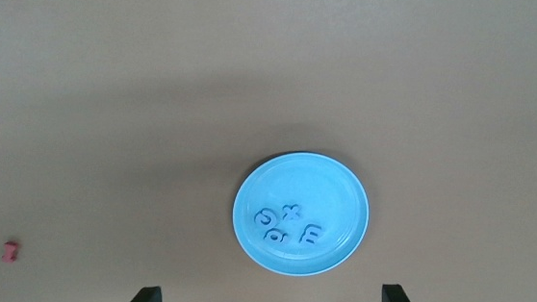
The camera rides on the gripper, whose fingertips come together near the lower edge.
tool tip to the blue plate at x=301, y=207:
39.2 centimeters
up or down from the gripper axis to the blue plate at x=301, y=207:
down
